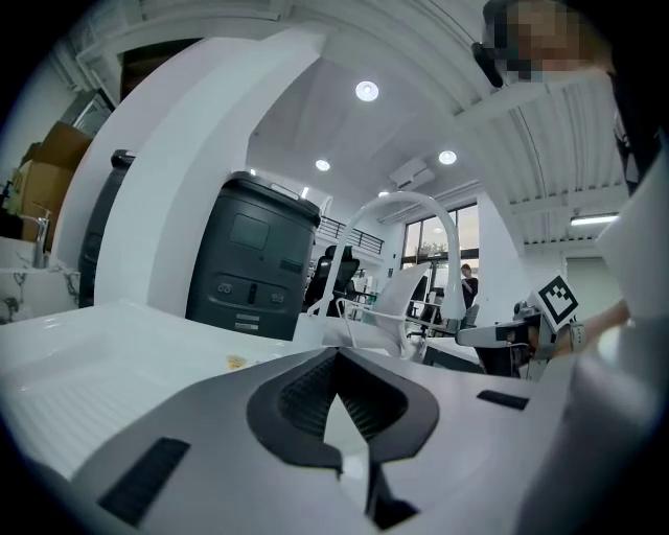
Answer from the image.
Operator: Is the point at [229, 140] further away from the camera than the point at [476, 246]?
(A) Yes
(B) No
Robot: (B)
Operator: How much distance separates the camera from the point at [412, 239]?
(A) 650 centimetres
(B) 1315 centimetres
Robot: (A)
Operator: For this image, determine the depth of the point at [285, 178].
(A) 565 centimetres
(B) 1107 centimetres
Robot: (A)
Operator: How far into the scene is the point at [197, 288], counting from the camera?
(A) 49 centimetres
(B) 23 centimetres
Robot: (A)
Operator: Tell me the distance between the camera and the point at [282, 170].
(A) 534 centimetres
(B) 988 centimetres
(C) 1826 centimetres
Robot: (A)
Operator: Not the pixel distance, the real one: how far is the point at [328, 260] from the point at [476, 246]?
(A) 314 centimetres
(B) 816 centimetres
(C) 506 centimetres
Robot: (C)
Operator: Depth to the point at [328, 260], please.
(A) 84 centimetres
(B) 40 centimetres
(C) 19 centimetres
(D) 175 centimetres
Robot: (D)
